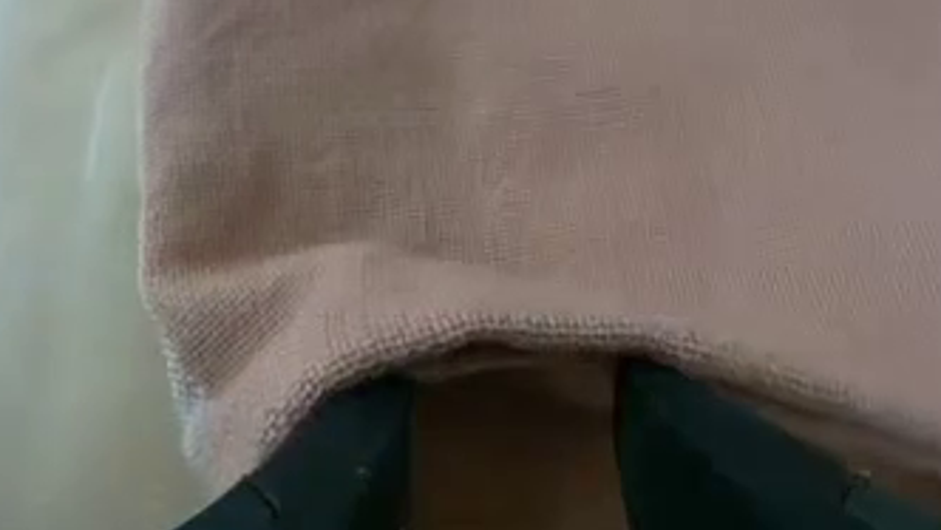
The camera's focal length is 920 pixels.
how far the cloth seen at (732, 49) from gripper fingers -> Around 0.077 m to the cloth seen at (732, 49).
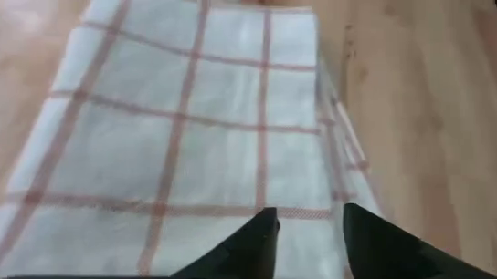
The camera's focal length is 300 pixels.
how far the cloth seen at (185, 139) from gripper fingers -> Around 0.137 m to the cloth seen at (185, 139).
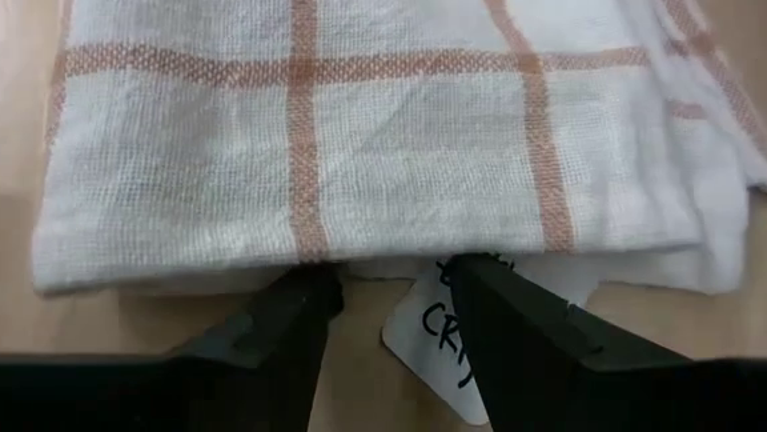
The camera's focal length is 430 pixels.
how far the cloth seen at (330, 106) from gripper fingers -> Around 0.044 m to the cloth seen at (330, 106).
